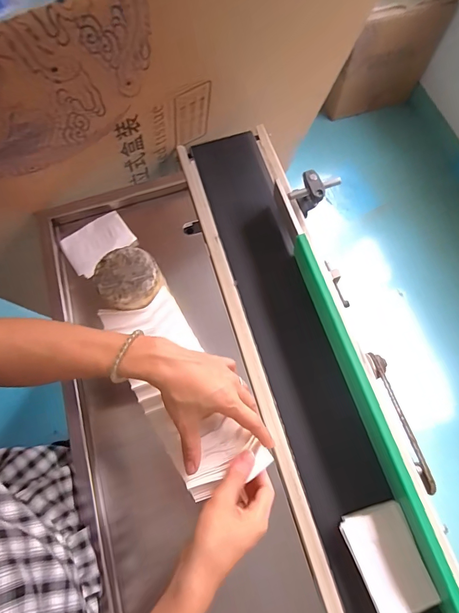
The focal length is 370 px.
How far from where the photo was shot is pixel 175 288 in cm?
74.9

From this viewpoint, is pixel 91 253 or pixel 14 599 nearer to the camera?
pixel 14 599

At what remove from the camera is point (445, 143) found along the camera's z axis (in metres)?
1.695

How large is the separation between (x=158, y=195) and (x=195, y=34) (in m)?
0.235

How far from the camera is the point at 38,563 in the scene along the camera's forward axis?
284 millimetres

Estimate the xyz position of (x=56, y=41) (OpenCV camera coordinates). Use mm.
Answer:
(-171, -261, 365)

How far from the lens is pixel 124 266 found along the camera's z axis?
48.1cm

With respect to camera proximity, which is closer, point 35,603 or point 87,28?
point 35,603

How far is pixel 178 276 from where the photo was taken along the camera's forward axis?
2.416 feet

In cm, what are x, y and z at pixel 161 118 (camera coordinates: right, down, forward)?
(-10.5, -29.2, 57.6)

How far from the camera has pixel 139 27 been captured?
406 millimetres

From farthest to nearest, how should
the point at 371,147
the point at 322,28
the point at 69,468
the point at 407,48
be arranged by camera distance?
the point at 371,147
the point at 407,48
the point at 322,28
the point at 69,468

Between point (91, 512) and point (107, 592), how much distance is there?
92 millimetres

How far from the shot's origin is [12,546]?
265mm

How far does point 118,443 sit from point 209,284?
344 mm

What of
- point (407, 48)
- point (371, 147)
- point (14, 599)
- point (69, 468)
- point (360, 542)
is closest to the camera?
point (14, 599)

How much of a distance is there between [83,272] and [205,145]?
12.66 inches

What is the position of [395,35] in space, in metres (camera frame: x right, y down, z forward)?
(0.666, -1.083, 1.483)

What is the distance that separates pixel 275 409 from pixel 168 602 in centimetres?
24.8

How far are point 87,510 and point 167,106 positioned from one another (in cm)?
57.3

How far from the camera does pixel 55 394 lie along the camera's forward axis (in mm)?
1019

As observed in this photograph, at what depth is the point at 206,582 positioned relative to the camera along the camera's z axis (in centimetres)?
33.3

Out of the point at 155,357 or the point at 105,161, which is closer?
the point at 155,357
